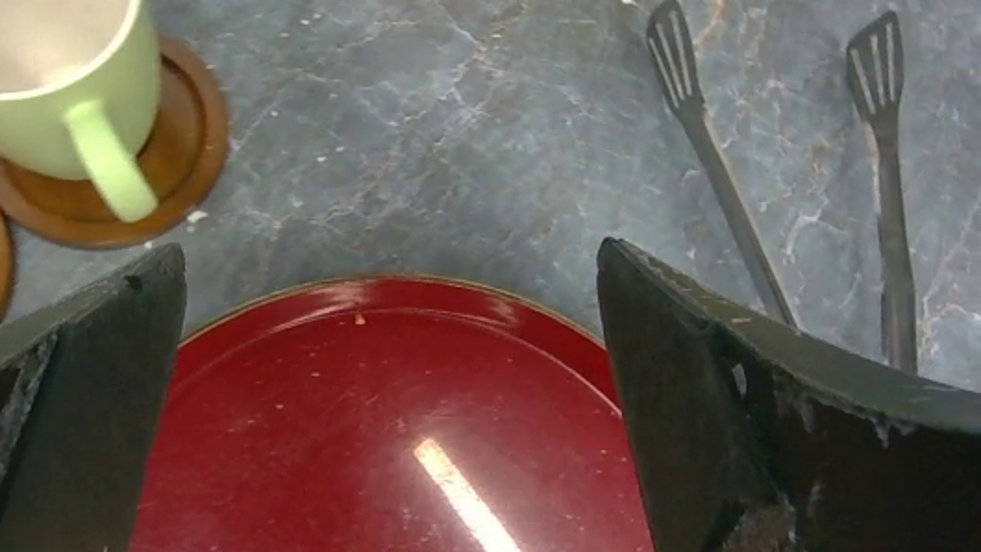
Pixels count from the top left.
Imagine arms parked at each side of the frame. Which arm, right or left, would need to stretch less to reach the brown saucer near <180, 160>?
Left.
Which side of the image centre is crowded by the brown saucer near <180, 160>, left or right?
Left.
